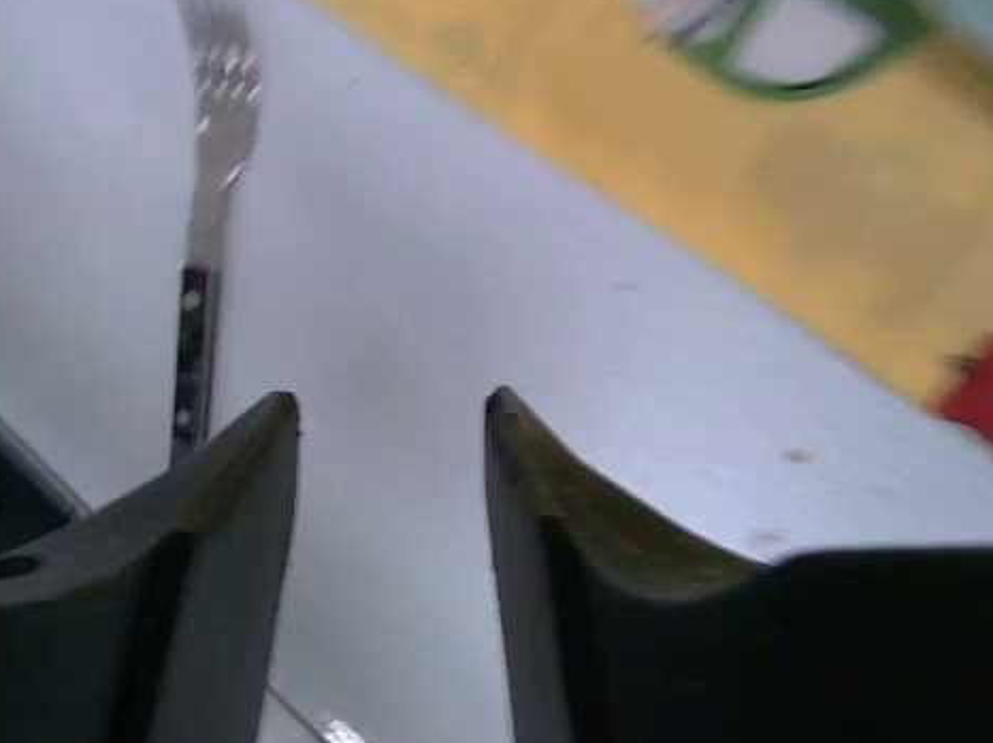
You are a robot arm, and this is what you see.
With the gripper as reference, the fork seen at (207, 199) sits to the left.
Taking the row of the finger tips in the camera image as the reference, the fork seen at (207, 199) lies above it.
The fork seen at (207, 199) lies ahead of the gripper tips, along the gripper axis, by 128 millimeters.
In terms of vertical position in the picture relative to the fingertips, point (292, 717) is further down.
